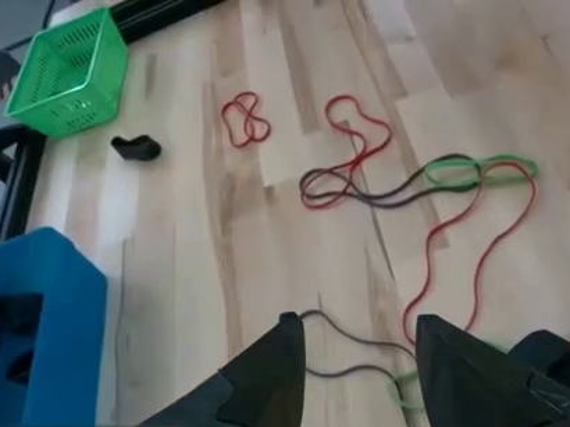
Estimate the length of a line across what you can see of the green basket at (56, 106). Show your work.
Physical size ≈ 14.5 cm
Edge pixels: (8, 101), (127, 55)
Apparent size = √((127 − 8)² + (101 − 55)²) = 128 px
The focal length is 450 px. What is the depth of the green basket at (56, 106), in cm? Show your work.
Distance = focal length × physical size / apparent size = 450 × 14.5 / 128 = 51.0 cm
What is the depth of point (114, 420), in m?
0.333
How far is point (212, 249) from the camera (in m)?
0.382
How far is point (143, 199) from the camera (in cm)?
43.8
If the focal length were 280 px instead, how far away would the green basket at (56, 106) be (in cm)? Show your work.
Distance = focal length × physical size / apparent size = 280 × 14.5 / 128 = 31.7 cm
